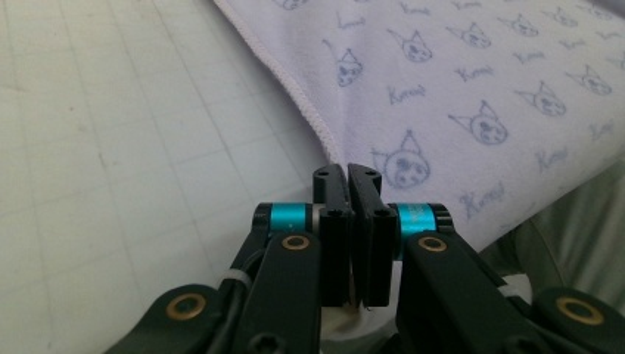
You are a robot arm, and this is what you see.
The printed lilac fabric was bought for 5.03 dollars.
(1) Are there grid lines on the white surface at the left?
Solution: Yes, the white surface has faint grid lines on it.
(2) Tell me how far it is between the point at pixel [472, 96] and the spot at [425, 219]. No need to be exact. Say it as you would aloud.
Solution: one hundred eleven millimetres
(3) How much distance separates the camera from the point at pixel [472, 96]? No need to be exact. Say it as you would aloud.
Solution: one hundred sixty-one millimetres
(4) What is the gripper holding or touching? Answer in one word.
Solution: Cloth
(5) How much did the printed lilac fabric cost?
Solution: The printed lilac fabric cost 5.03 dollars.
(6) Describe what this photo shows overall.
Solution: A black gripper with teal parts reaches in from the bottom of the view, with its jaws close together at the edge of a pale lilac cloth. The cloth is printed with small cartoon faces and lettering, and it lies over a white surface marked with grid lines. Some greyish-green fabric is visible at the lower right.
